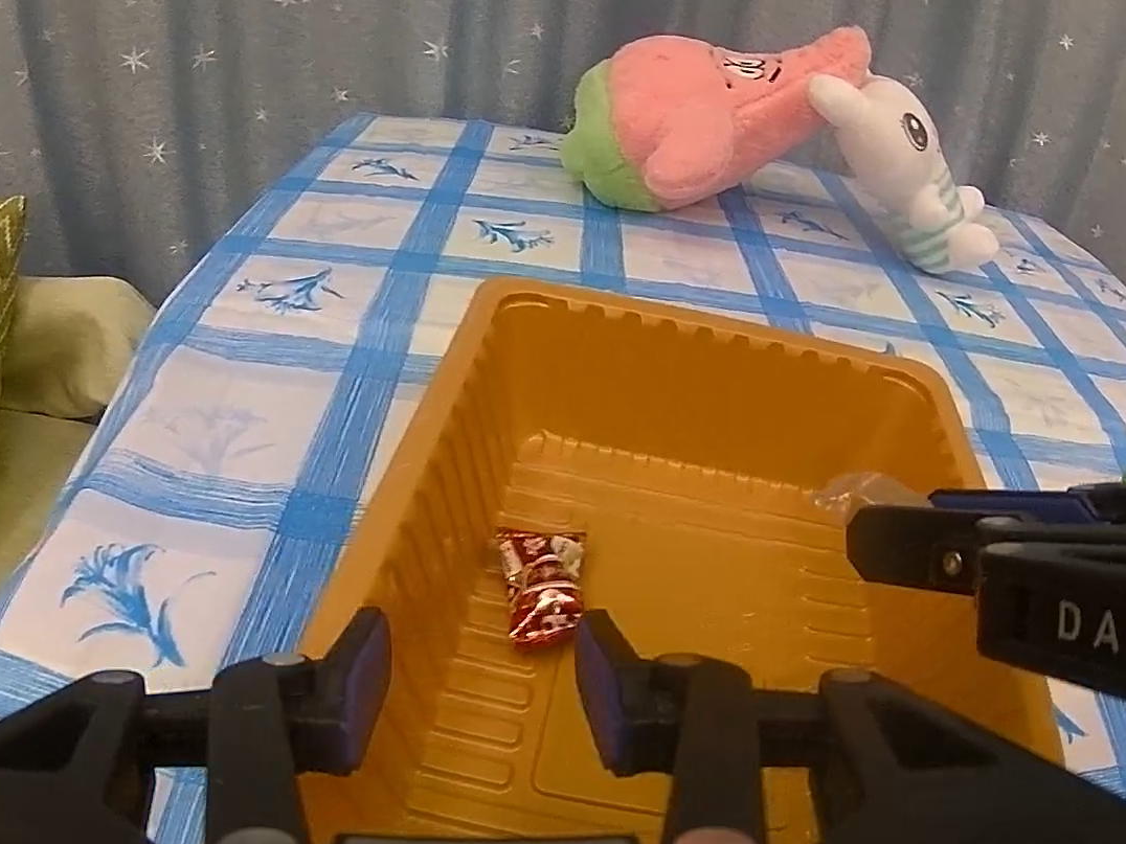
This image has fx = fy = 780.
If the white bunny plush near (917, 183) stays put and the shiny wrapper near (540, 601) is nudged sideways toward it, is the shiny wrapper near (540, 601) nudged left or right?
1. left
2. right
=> 2.
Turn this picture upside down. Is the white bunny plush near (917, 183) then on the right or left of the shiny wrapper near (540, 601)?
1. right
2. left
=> 2.
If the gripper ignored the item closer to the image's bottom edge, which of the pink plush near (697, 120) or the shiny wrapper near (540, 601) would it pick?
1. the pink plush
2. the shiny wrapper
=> 1.
